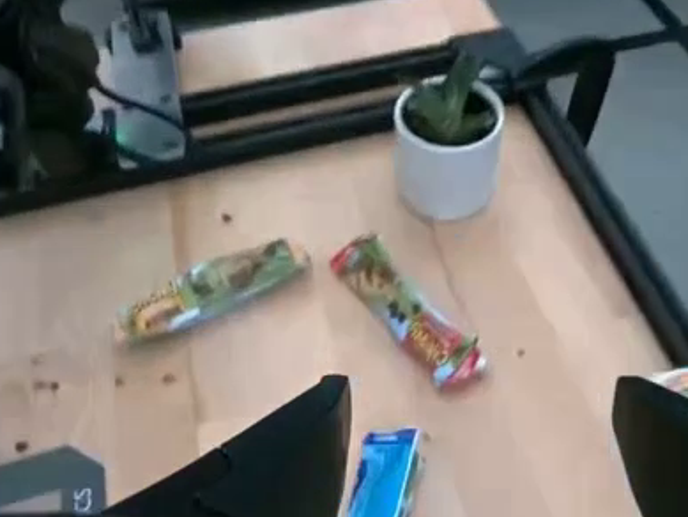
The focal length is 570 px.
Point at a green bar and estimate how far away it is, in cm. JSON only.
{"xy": [207, 287], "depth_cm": 37.7}
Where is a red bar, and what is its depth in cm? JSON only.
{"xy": [404, 310], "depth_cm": 36.9}
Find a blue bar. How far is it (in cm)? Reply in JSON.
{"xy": [374, 514], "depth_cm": 30.3}
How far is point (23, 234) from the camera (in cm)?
42.4
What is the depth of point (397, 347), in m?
0.379
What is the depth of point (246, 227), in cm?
42.9
